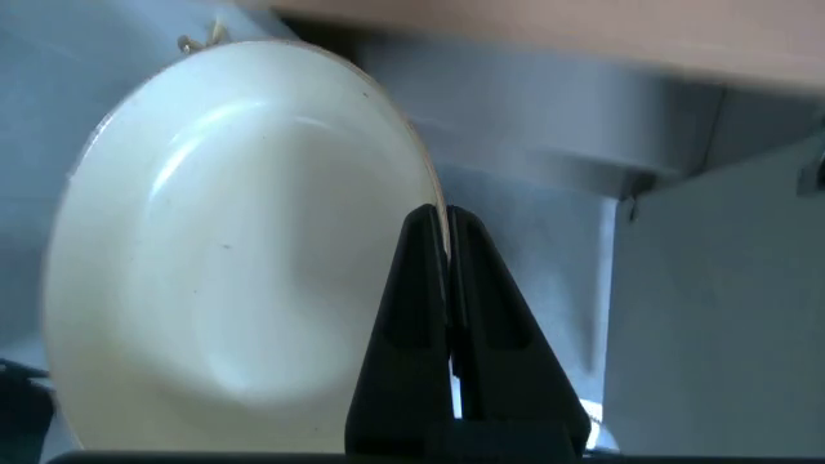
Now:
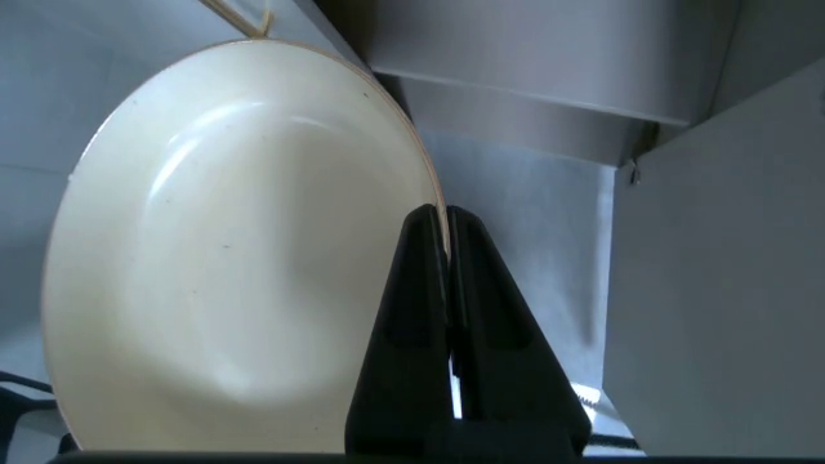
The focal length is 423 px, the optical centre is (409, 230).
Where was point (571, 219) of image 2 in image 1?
[574, 247]
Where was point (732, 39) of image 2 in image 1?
[724, 98]
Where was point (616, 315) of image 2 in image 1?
[615, 345]
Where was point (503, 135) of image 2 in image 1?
[508, 166]
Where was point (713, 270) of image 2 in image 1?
[701, 321]
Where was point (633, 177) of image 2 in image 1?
[632, 214]
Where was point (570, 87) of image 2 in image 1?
[570, 136]
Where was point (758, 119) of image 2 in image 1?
[741, 188]
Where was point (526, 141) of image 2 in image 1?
[530, 172]
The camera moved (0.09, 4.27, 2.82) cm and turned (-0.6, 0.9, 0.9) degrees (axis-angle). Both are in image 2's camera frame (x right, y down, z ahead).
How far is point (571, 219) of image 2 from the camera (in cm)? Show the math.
Same point in image 1: (574, 247)
Lens distortion: small
With the camera's turn undone = (574, 247) rotated by (0.6, -0.9, -0.9) degrees = (567, 240)
Parallax in y = 240 − 219 = 21 px
Pixels from centre = 240 − 230 = 10 px
Depth = (focal length × move down − pixels from centre × move ahead) / parallax = (423 × 4.27 − 10 × 2.82) / 21 = (1806.21 − 28.2) / 21 = 1778.01 / 21 = 84.7 cm
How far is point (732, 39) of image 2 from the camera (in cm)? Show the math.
Same point in image 1: (724, 98)
Lens distortion: small
With the camera's turn undone = (724, 98) rotated by (0.6, -0.9, -0.9) degrees = (713, 90)
Parallax in y = 90 − 39 = 51 px
Pixels from centre = 90 − 230 = -140 px
Depth = (focal length × move down − pixels from centre × move ahead) / parallax = (423 × 4.27 − (-140) × 2.82) / 51 = (1806.21 − (-394.8)) / 51 = 2201.01 / 51 = 43.2 cm
